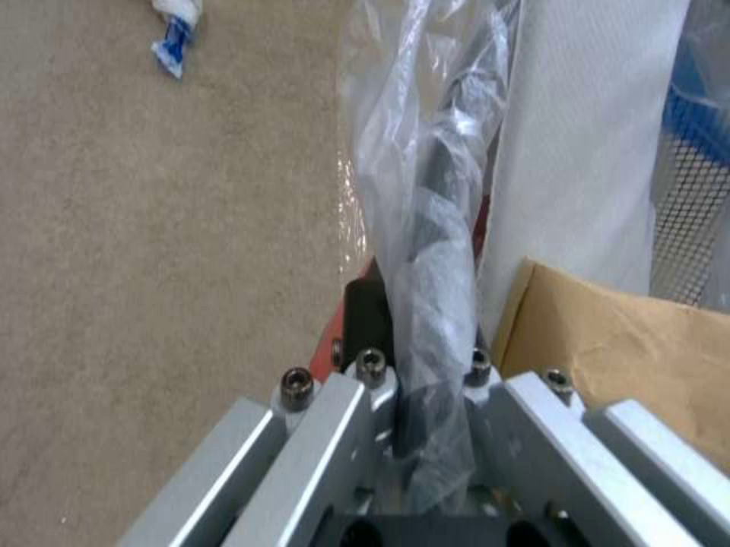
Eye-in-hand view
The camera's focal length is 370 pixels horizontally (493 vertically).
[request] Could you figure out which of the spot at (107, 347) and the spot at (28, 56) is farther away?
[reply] spot at (28, 56)
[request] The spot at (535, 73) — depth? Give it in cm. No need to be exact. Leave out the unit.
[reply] 9
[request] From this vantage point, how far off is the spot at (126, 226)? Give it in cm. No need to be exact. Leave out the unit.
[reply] 46
